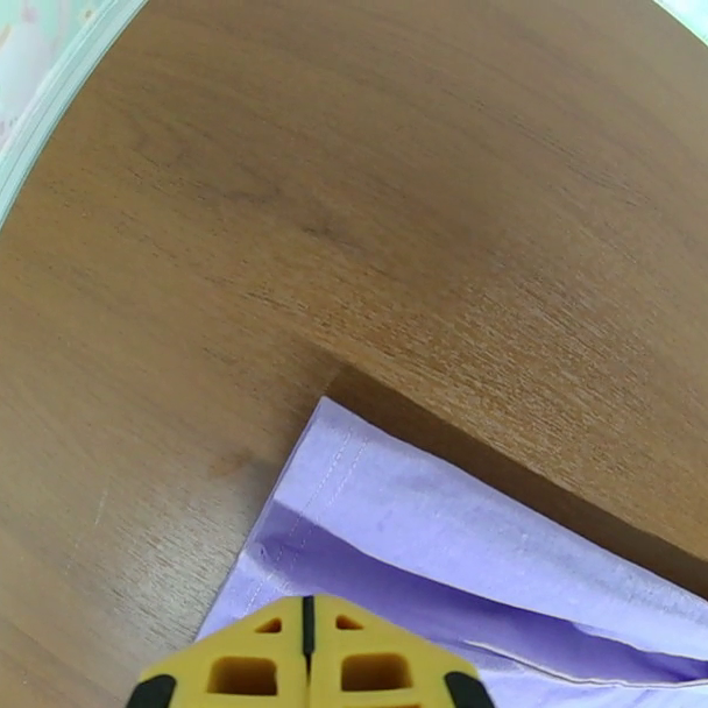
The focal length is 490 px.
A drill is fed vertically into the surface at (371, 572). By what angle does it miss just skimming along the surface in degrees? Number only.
88
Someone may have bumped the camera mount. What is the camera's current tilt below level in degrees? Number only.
88
